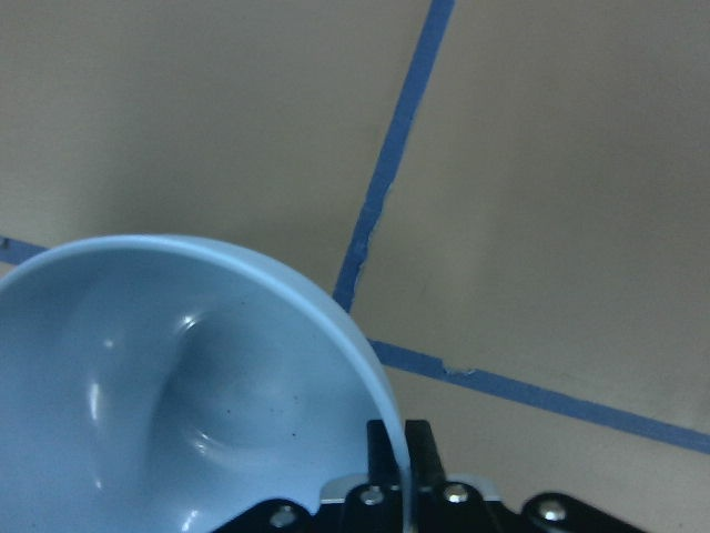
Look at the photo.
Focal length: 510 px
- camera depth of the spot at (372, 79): 22.2 centimeters.
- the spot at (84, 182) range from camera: 21.0 centimeters.
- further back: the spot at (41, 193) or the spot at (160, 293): The spot at (41, 193).
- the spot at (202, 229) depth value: 21.9 centimeters.
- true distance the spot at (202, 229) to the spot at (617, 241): 19.2 centimeters.
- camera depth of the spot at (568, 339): 24.7 centimeters.
